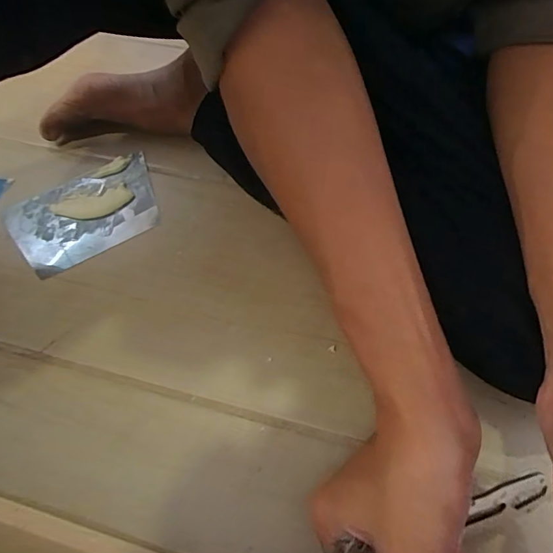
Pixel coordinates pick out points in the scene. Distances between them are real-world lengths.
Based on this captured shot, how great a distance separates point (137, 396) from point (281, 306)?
0.418ft

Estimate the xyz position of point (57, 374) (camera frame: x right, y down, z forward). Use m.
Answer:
(-0.167, 0.073, 0.346)

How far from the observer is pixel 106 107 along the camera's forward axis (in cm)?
41.7

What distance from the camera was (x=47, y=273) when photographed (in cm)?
38.7

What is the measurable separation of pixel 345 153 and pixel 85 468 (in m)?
0.27

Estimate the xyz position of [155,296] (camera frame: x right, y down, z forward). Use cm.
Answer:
(-10.2, 1.6, 37.3)

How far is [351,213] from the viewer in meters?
0.22

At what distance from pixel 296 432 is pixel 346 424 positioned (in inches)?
1.44

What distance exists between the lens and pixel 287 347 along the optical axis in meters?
0.34

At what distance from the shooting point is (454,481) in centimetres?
20.2

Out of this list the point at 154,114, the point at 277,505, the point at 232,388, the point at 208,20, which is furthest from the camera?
the point at 154,114

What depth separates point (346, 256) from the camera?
8.78 inches

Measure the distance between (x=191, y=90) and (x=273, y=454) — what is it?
0.33 metres

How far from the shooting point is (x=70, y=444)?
1.060ft

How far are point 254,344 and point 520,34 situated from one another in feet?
0.93

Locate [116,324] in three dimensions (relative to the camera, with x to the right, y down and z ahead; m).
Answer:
(-0.130, 0.038, 0.364)

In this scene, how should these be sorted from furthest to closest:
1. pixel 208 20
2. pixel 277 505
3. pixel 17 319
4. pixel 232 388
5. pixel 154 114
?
pixel 154 114, pixel 17 319, pixel 232 388, pixel 277 505, pixel 208 20

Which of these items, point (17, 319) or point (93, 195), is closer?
point (17, 319)

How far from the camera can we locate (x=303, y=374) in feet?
1.09

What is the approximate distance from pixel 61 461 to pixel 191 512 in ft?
0.33

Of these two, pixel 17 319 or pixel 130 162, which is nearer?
pixel 17 319

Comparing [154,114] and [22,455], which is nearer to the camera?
[22,455]

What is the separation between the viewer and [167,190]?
426mm
